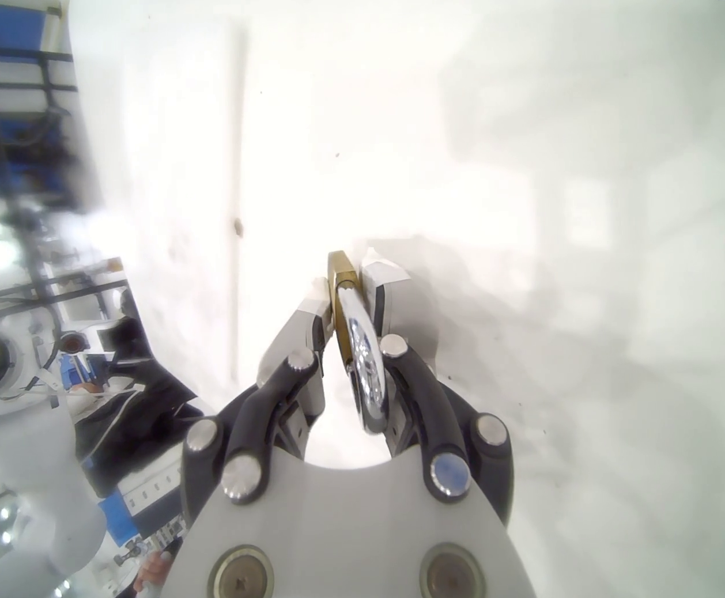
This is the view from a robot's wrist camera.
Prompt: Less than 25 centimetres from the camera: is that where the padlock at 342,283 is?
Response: yep

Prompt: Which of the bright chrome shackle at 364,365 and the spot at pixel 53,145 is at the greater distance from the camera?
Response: The spot at pixel 53,145, it's more distant.

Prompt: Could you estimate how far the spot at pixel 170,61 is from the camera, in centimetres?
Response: I'd estimate 18.4 centimetres.

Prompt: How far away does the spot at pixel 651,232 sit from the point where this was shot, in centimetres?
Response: Roughly 7.3 centimetres.

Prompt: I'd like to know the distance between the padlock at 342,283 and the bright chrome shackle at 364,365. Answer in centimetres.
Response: My estimate is 3.2 centimetres.

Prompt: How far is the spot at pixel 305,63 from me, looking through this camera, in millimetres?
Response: Approximately 120 millimetres.

